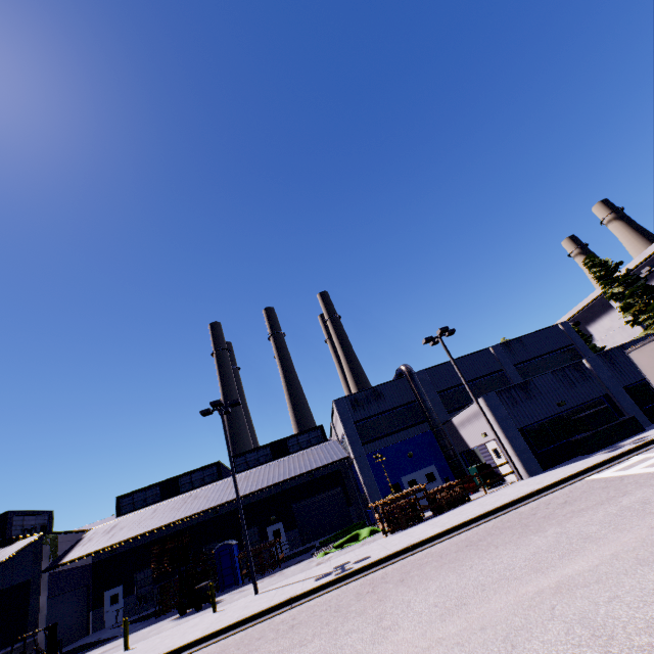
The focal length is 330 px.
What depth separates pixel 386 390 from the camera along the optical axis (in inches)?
1157

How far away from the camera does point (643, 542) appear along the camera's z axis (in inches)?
254

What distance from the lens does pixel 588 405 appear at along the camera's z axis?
20.9 meters

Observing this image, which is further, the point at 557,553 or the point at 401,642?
the point at 557,553

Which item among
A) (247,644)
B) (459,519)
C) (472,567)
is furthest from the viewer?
(459,519)

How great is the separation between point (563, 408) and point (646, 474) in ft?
34.4

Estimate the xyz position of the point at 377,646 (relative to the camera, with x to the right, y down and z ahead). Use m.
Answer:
(1.01, 6.39, 6.54)

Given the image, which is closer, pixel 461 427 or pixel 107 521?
pixel 461 427

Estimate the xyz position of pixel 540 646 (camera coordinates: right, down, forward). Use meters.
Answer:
(3.02, 4.53, 4.64)

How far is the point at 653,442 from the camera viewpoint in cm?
1527

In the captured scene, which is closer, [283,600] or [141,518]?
[283,600]

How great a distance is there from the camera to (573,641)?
14.7 feet

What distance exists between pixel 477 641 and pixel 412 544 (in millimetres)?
8792

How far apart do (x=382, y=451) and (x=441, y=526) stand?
1250 centimetres

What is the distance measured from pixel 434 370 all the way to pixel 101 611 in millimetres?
35197

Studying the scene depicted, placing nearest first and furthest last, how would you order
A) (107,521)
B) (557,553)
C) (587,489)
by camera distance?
(557,553) → (587,489) → (107,521)

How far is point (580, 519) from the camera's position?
30.1ft

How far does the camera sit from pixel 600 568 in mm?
6102

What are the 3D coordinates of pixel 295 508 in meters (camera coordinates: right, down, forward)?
(-3.00, 17.46, 31.47)

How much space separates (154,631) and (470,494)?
68.9 ft

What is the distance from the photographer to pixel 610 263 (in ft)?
97.4

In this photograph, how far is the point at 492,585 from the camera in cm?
726

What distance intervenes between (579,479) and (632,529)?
8.34 m
